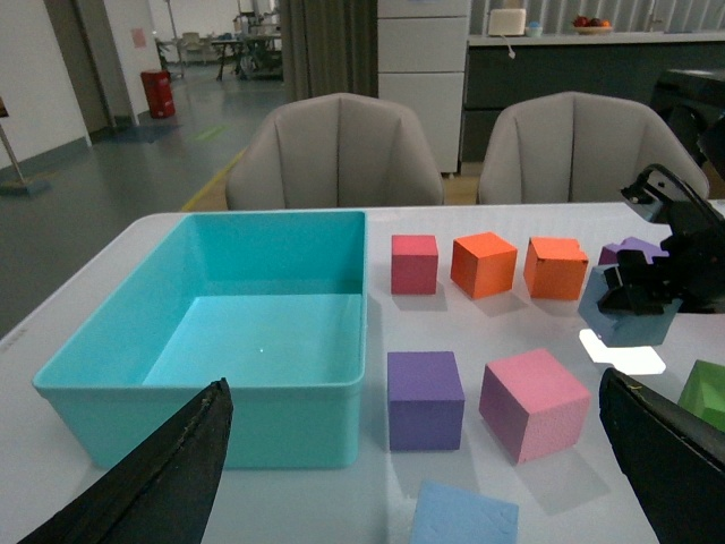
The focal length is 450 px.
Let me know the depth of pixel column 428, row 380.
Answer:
362 mm
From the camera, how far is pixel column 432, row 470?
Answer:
365 mm
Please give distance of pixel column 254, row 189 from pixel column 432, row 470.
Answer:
773 mm
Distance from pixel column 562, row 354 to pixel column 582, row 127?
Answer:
788 mm
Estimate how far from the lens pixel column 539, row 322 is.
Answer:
538 mm
